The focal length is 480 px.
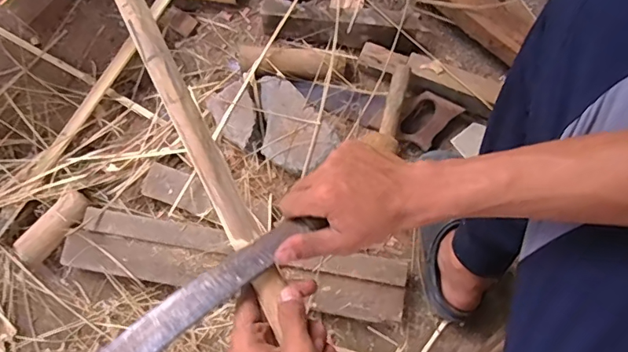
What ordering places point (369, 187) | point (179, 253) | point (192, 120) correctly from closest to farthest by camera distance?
point (369, 187) → point (192, 120) → point (179, 253)

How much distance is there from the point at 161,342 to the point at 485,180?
0.911ft

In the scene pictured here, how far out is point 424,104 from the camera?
2.750 ft

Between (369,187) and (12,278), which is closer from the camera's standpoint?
(369,187)

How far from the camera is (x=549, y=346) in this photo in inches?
15.92

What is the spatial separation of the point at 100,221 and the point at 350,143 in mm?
536

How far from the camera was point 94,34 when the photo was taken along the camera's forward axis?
905mm

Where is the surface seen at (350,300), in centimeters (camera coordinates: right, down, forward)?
(5.9, 19.9, 75.6)

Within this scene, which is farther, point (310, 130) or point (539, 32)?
point (310, 130)

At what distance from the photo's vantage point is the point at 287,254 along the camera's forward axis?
38.2 centimetres

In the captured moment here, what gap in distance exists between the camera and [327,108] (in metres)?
0.854

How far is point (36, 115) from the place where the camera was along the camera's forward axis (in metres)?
0.846

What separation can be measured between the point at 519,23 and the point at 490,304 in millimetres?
478

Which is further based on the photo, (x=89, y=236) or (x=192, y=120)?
(x=89, y=236)

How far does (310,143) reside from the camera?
2.550ft

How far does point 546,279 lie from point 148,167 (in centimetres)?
66.3

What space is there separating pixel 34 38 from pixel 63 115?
0.581 ft

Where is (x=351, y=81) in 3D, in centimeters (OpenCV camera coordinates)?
(6.8, -17.2, 86.8)

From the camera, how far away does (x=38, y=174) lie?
2.685 feet

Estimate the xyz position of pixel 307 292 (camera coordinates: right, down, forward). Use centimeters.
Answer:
(-0.5, 9.7, 39.3)

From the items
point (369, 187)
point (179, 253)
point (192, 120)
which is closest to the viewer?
point (369, 187)

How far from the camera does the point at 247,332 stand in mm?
358

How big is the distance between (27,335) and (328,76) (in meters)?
0.668
